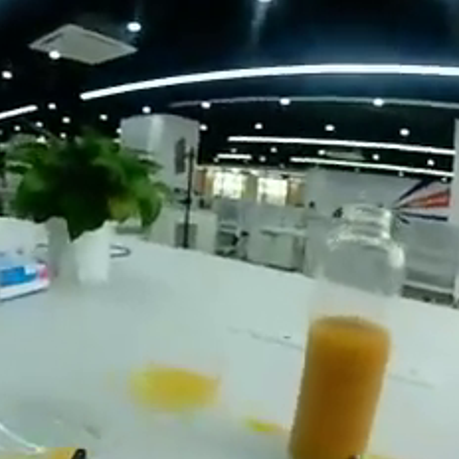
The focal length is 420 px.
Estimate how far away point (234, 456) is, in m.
0.31
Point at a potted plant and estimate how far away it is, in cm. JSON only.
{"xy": [84, 192], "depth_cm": 76.2}
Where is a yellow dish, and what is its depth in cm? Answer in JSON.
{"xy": [173, 388], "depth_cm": 42.1}
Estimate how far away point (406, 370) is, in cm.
53.6
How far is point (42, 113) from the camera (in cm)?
549.3
